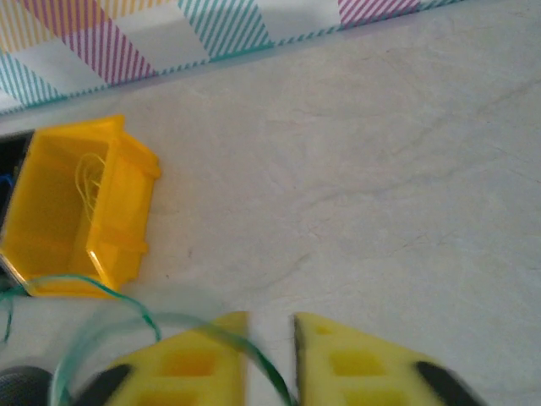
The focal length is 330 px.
the yellow bin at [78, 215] lateral side relative to the gripper: left
the yellow bin approach depth from the gripper tips (m): 0.29
